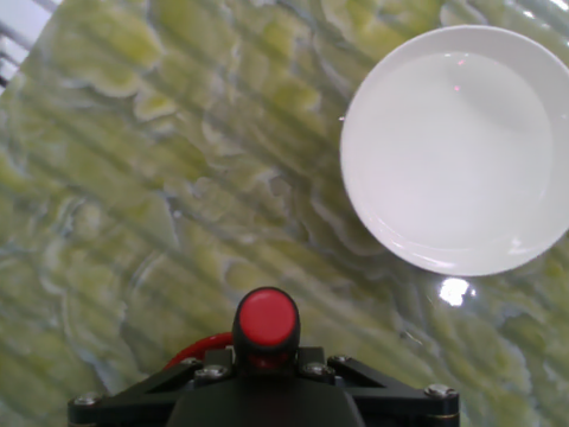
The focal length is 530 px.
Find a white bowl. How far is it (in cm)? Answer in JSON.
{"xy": [470, 141], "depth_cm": 44.8}
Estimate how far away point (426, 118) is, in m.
0.446
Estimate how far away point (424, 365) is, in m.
0.485
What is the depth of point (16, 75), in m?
0.471
